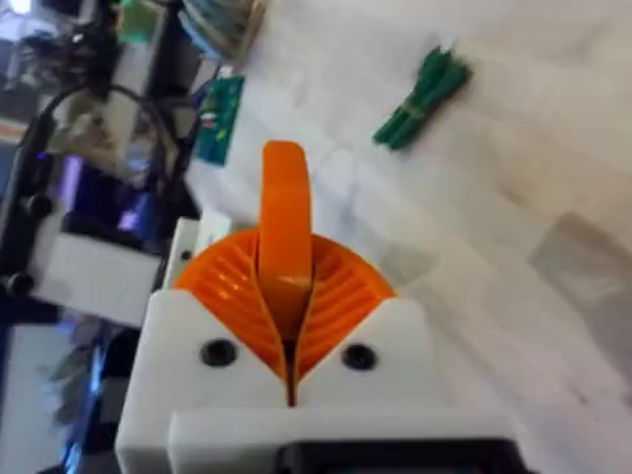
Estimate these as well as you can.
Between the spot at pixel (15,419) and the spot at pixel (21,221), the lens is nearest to the spot at pixel (21,221).
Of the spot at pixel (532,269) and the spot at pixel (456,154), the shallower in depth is the spot at pixel (532,269).
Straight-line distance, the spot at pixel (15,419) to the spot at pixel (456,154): 2.530 metres.
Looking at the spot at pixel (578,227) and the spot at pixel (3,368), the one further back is the spot at pixel (3,368).
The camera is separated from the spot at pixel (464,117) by 0.392 metres.
